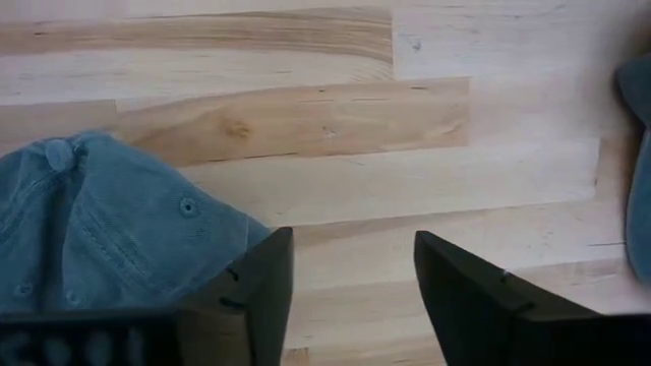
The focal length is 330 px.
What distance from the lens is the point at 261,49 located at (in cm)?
22.1

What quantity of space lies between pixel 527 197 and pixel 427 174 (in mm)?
88

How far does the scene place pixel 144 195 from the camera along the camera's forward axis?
17.9 centimetres

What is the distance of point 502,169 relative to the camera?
0.257 m

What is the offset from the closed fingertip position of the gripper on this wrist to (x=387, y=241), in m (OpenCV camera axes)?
(0.036, 0.025, 0.152)

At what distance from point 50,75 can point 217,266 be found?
0.545ft

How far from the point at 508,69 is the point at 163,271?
26.9 centimetres

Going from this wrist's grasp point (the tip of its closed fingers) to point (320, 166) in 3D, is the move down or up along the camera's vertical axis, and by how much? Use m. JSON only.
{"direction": "up", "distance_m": 0.034}

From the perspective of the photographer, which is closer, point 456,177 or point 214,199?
point 214,199

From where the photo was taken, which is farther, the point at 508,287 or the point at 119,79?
the point at 119,79

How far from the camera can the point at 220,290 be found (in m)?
0.071

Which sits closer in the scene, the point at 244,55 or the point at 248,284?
the point at 248,284

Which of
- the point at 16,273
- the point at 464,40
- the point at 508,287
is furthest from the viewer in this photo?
the point at 464,40

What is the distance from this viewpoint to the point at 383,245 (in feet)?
0.859

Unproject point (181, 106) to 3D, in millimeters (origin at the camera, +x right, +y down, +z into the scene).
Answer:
(-101, -55, 224)

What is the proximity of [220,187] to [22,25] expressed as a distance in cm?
15.5

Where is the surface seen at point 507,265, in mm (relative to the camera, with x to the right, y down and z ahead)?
(151, 67, 277)

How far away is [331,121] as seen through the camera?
0.774 feet

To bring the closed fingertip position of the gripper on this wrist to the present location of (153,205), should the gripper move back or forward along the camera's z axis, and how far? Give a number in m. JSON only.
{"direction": "forward", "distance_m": 0.070}

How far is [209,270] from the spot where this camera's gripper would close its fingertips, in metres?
0.129

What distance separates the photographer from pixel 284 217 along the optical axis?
9.79 inches

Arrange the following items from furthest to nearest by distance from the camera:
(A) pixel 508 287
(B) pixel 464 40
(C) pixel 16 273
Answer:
(B) pixel 464 40
(C) pixel 16 273
(A) pixel 508 287

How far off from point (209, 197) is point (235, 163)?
0.054 meters

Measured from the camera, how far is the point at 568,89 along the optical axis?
0.247 m

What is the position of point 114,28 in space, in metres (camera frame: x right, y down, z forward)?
(-0.138, -0.102, 0.210)

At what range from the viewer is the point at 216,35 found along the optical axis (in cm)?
21.6

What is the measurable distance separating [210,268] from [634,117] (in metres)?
0.333
